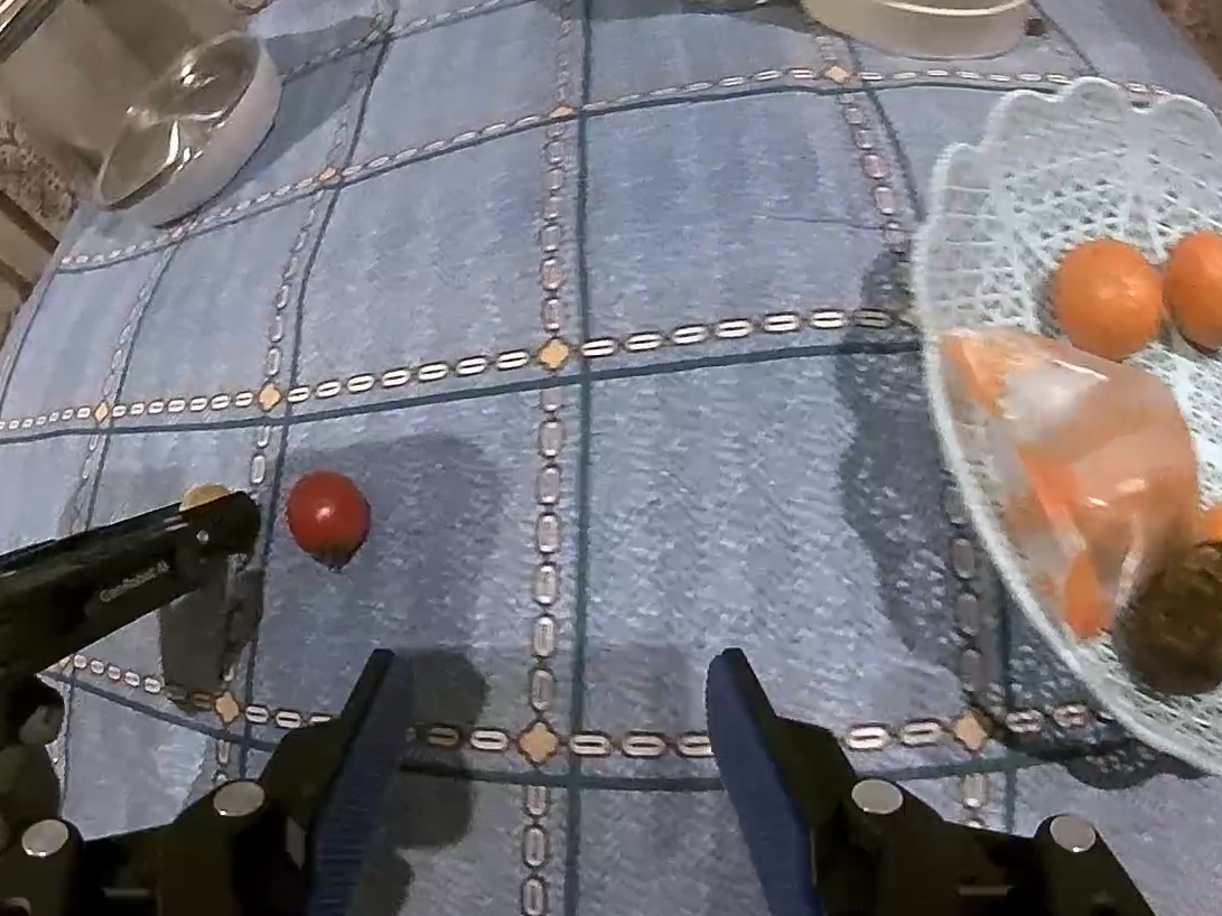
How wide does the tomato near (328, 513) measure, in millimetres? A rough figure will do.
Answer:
About 33 mm.
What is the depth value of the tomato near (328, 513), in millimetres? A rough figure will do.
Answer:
About 225 mm.
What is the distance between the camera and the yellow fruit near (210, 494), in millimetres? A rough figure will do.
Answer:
About 248 mm.
